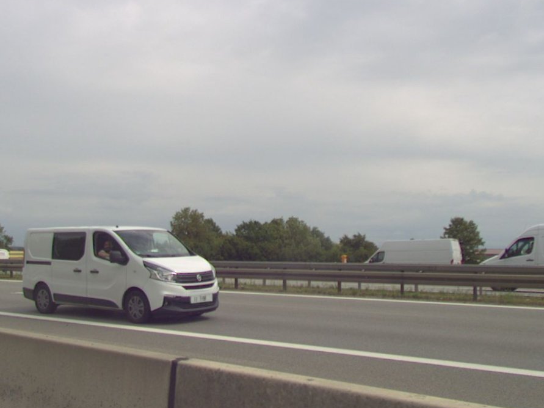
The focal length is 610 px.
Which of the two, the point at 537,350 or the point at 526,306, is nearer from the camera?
the point at 537,350

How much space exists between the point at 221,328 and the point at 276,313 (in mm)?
3012

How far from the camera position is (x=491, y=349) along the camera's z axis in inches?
342

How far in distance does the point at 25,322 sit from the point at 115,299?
1.90 m

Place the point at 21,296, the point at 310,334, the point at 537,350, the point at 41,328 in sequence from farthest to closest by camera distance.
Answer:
the point at 21,296, the point at 41,328, the point at 310,334, the point at 537,350

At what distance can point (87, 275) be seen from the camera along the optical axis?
1242cm

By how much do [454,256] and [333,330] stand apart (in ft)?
92.9

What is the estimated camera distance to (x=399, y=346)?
912 cm

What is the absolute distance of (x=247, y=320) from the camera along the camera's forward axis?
12275mm

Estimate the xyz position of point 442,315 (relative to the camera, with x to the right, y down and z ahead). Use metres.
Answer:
(3.64, 2.32, 13.25)

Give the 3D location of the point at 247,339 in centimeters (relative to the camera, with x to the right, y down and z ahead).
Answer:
(-41, 213, 976)

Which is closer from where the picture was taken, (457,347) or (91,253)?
(457,347)

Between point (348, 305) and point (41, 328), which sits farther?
point (348, 305)

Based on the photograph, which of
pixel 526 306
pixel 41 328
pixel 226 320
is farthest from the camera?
pixel 526 306

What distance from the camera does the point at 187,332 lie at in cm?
1045

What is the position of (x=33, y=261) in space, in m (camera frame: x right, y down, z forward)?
(-5.41, 1.25, 13.40)

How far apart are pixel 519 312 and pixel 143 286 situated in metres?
8.31

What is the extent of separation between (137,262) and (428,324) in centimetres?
626

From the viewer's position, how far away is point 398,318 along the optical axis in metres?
12.8

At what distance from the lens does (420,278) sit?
16.8 meters

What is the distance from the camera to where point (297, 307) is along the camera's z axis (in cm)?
1502

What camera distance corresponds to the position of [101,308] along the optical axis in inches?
484

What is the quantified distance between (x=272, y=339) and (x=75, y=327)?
13.5ft
